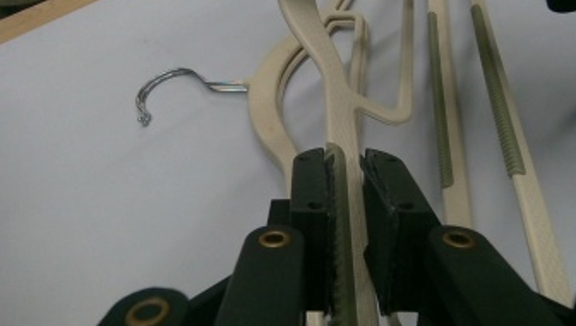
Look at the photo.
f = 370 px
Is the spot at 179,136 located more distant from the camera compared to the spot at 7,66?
No.
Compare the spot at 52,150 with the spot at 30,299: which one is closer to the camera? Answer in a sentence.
In this photo, of the spot at 52,150 and the spot at 30,299, the one closer to the camera is the spot at 30,299.
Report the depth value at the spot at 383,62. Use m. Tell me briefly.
The depth of the spot at 383,62 is 0.254 m.
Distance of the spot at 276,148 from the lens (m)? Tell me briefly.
The scene depth at the spot at 276,148 is 0.216 m.
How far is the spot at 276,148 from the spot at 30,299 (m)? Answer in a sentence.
The real-world distance between the spot at 276,148 and the spot at 30,299 is approximately 0.145 m.
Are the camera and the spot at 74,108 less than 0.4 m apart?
Yes.
